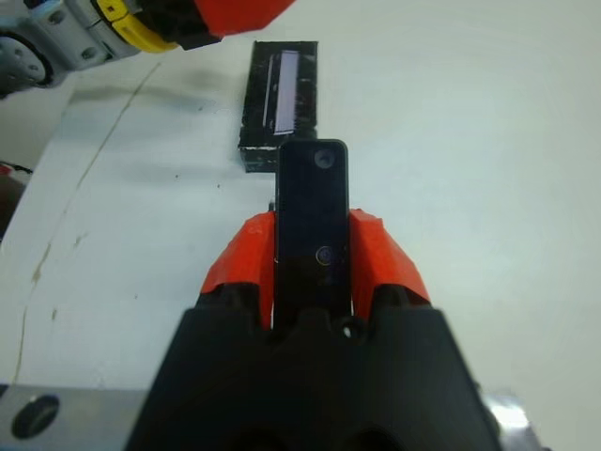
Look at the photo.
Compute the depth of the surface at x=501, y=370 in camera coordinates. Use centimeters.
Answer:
15.1
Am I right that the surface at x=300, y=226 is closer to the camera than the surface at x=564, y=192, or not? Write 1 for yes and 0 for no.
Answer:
1
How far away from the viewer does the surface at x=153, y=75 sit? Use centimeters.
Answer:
25.0
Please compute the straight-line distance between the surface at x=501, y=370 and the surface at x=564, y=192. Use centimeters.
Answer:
13.6
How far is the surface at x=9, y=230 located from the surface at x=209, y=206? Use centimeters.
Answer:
14.4
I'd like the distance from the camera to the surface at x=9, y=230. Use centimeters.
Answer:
19.3
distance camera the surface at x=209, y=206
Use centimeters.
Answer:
19.6
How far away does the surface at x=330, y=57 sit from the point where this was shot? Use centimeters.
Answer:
25.3
